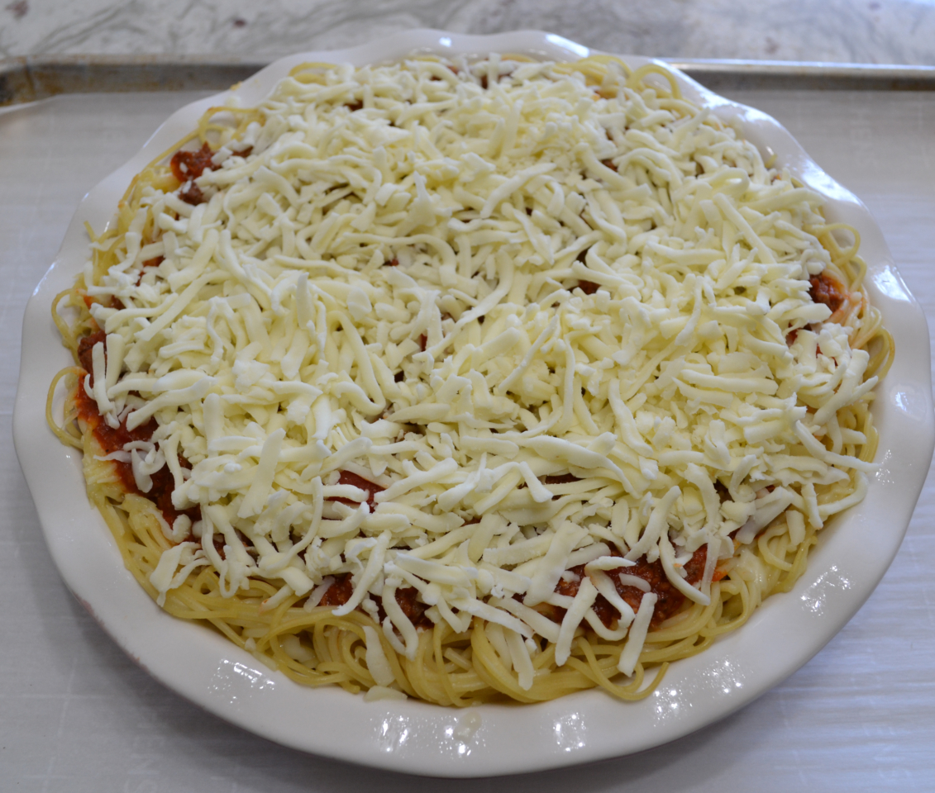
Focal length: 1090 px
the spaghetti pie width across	24.0 centimetres.
